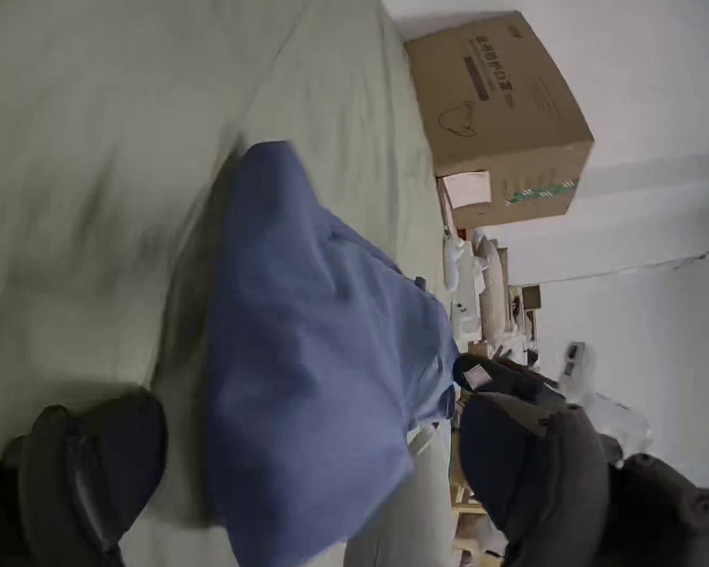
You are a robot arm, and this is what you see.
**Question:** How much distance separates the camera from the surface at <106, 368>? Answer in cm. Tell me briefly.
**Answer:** The camera is 7.1 centimeters from the surface at <106, 368>.

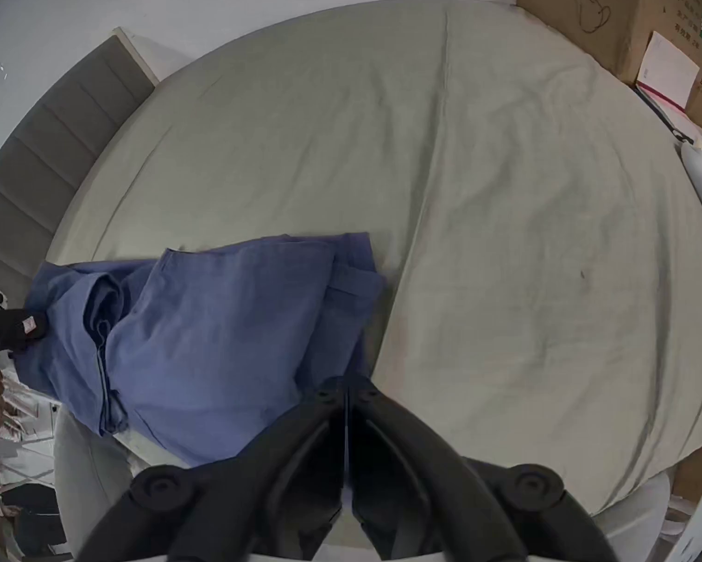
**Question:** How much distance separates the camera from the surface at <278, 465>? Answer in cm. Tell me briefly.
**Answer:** The camera is 5.2 centimeters from the surface at <278, 465>.

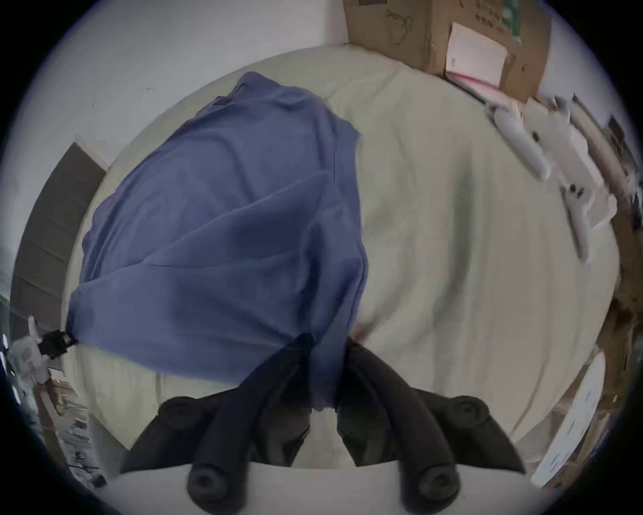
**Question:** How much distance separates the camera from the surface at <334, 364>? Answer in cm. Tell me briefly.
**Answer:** The camera is 8.6 centimeters from the surface at <334, 364>.

